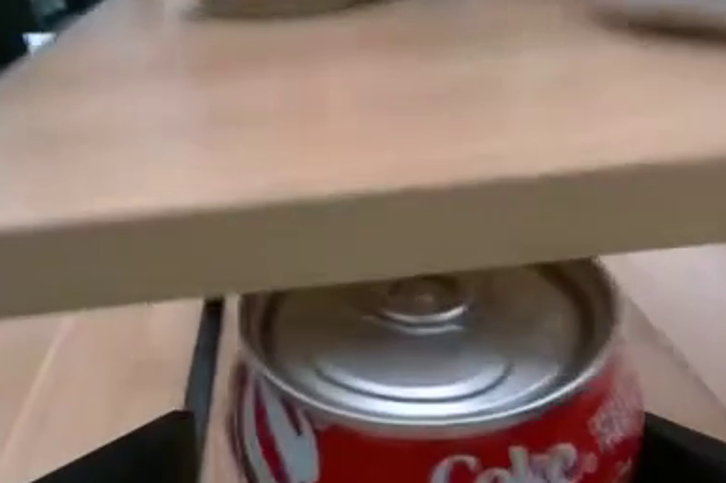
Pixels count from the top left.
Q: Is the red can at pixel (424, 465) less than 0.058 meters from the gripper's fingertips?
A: yes
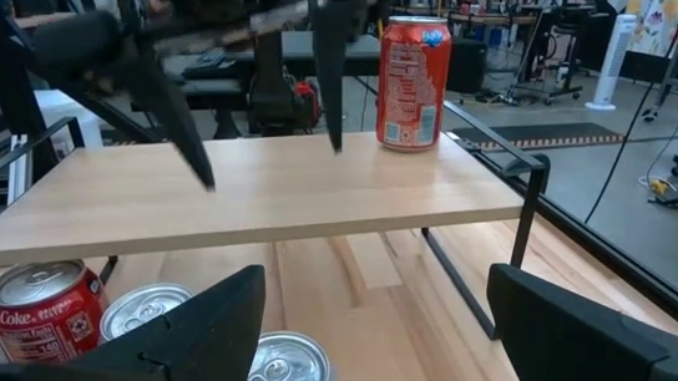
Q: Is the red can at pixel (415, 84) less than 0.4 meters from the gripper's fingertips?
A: yes
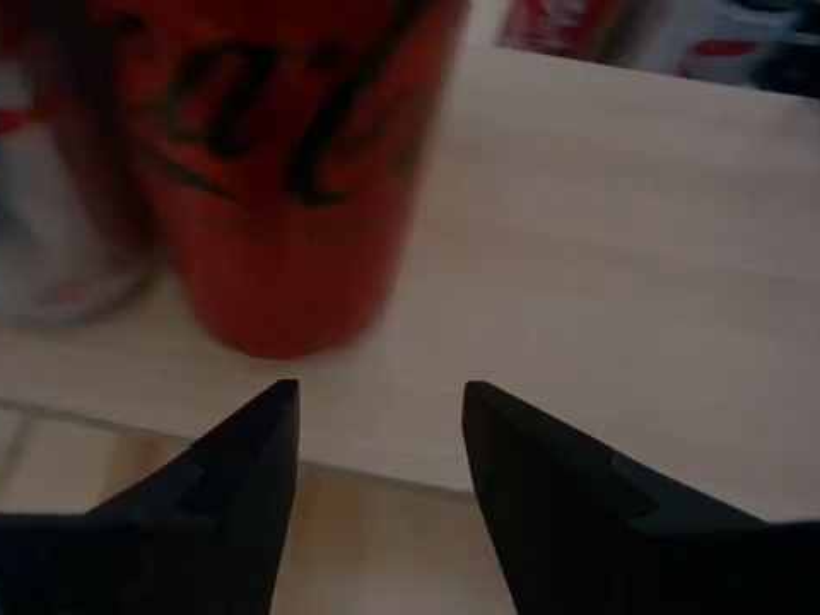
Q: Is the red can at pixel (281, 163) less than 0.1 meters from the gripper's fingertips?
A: yes
